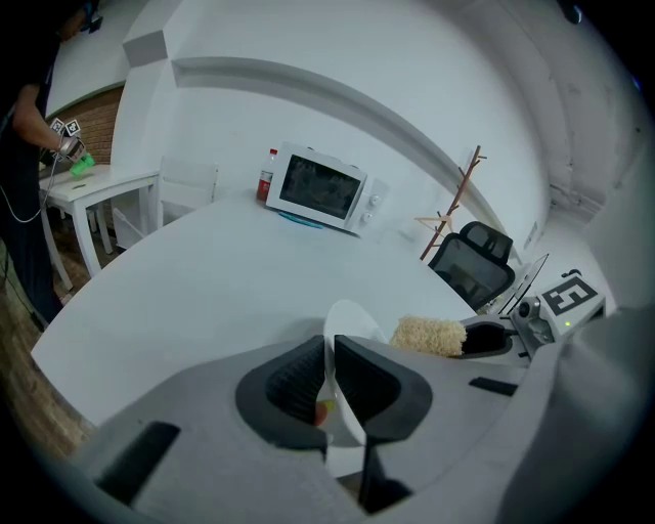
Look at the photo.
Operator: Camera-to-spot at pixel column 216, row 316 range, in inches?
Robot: The estimated depth of the spot at pixel column 216, row 316 from the camera is 6in.
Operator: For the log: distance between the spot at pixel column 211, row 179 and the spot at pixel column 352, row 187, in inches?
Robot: The vector from the spot at pixel column 211, row 179 to the spot at pixel column 352, row 187 has a length of 25in.
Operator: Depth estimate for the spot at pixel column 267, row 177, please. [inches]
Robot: In this image, the depth of the spot at pixel column 267, row 177 is roughly 23in.
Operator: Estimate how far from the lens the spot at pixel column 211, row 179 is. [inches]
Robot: The camera's distance to the spot at pixel column 211, row 179 comes out to 22in.
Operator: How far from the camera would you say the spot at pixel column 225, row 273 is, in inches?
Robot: The spot at pixel column 225, row 273 lies at roughly 8in from the camera.
